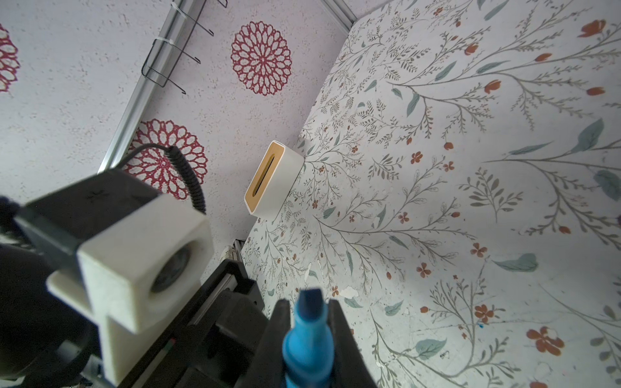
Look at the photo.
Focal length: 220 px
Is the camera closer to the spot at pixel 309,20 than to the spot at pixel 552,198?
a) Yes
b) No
b) No
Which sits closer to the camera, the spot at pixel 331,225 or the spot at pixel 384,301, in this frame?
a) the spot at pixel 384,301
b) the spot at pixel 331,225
a) the spot at pixel 384,301
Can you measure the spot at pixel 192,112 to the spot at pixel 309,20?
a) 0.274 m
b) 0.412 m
b) 0.412 m
